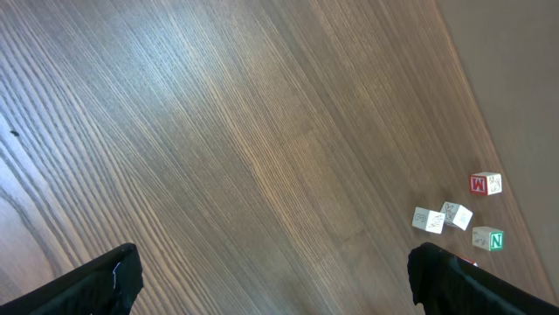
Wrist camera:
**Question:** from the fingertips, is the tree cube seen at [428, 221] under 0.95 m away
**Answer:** yes

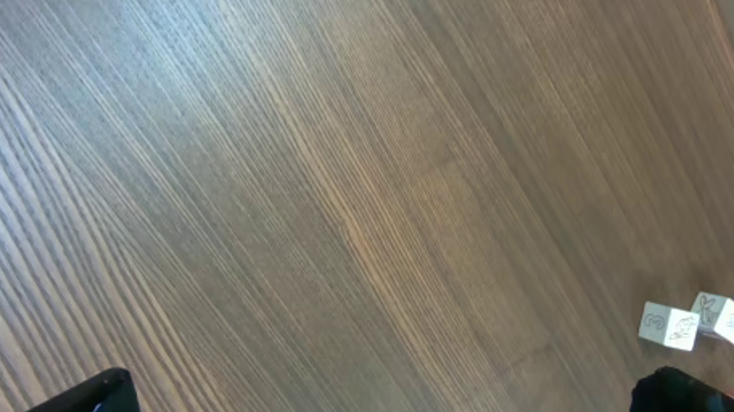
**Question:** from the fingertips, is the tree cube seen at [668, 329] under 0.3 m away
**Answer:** no

